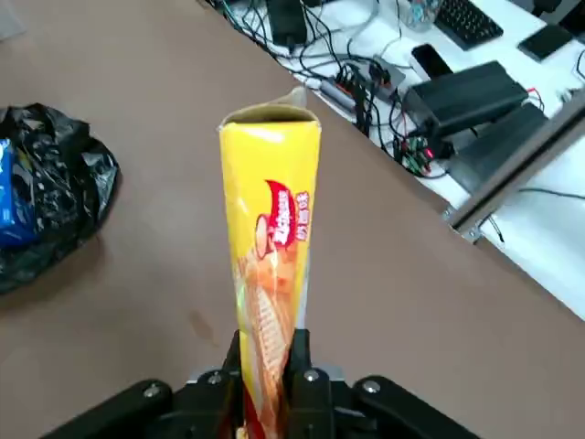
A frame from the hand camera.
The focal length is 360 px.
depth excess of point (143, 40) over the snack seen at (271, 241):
72.0 cm
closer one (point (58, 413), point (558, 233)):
point (58, 413)
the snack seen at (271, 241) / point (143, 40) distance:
91.0 cm
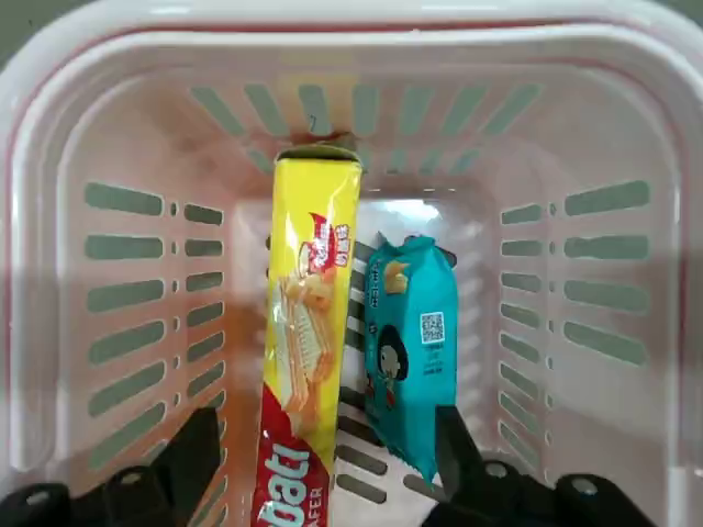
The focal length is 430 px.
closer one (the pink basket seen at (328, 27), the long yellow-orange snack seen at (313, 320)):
the pink basket
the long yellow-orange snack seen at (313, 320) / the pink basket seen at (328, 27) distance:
9.7 cm
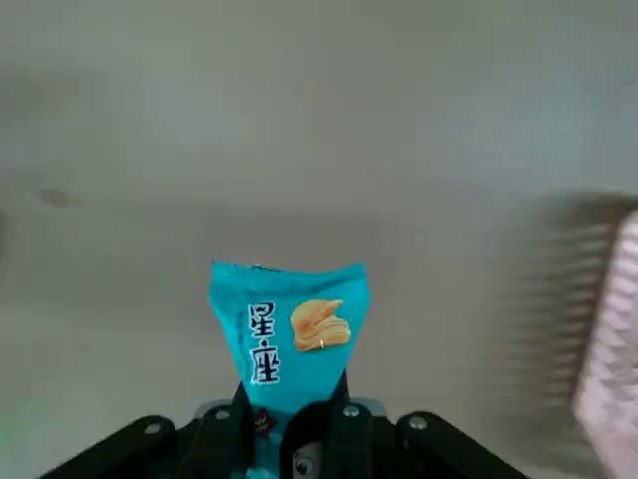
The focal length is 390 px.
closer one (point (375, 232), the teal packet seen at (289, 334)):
the teal packet seen at (289, 334)
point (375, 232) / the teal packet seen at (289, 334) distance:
30.6 cm
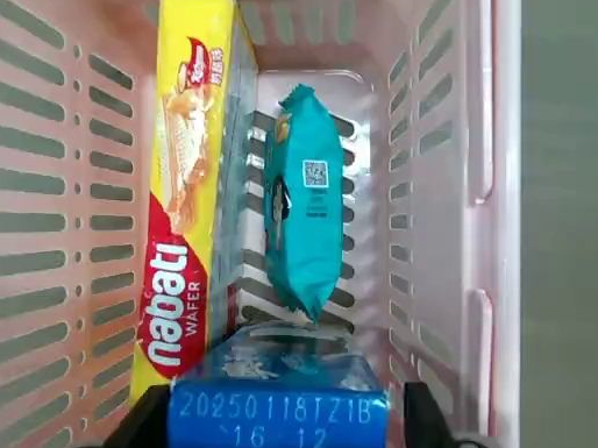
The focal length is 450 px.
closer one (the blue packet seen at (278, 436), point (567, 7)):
the blue packet seen at (278, 436)
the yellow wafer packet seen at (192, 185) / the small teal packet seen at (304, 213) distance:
6.7 cm
